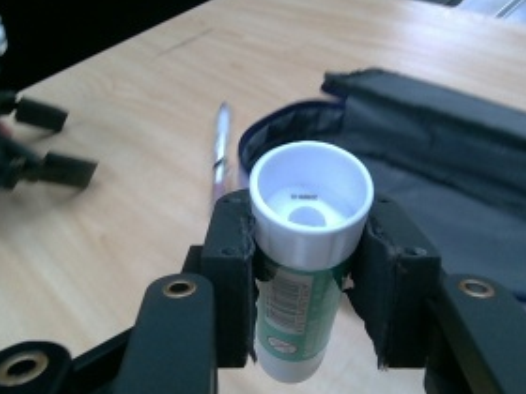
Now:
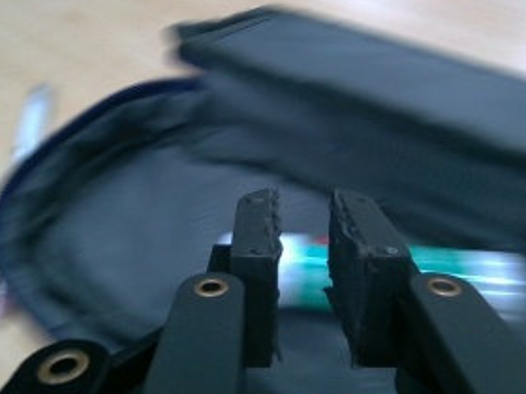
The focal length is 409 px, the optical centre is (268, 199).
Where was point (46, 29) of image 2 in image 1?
[218, 71]
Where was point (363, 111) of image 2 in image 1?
[447, 121]
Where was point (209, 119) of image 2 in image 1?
[343, 127]
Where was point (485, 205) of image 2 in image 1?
[518, 177]
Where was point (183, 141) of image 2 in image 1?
[325, 139]
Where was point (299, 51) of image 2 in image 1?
[405, 91]
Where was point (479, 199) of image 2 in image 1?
[515, 173]
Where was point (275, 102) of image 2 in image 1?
[391, 116]
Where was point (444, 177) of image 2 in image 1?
[494, 160]
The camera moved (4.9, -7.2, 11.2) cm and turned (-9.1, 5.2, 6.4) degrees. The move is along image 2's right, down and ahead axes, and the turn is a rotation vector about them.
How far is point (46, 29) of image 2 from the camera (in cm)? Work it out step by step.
Match in image 1: (218, 71)
Lens distortion: small
Corrected for the turn = (218, 71) rotated by (9.1, -5.2, -6.4) degrees = (156, 2)
Shift in x = 156 - 46 = 110 px
Pixels from centre = 156 - 268 = -112 px
Depth = (focal length × move right - pixels from centre × move ahead) / shift = (409 × 4.9 - (-112) × 11.2) / 110 = (2004.1 - (-1254.4)) / 110 = 3258.5 / 110 = 29.6 cm
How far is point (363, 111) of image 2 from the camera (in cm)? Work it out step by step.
Match in image 1: (447, 121)
Lens distortion: small
Corrected for the turn = (447, 121) rotated by (9.1, -5.2, -6.4) degrees = (398, 37)
Shift in y = 37 - 111 = -74 px
Pixels from centre = 37 - 199 = -162 px
Depth = (focal length × move down - pixels from centre × move ahead) / shift = (409 × (-7.2) - (-162) × 11.2) / (-74) = (-2944.8 - (-1814.4)) / (-74) = -1130.4 / (-74) = 15.3 cm
